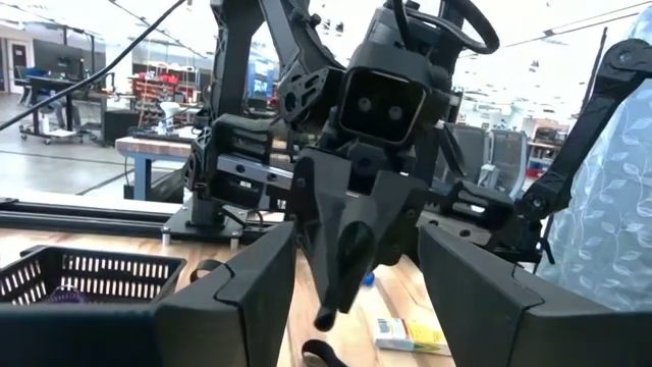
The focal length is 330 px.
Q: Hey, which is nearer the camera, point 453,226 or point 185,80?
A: That would be point 453,226.
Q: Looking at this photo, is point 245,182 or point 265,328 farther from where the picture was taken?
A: Point 245,182 is deeper.
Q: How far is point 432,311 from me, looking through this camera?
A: About 434 mm from the camera.
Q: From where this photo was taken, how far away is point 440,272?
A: Roughly 90 mm.
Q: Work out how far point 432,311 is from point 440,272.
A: It comes to 386 mm.
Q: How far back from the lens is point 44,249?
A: It's 353 mm away.
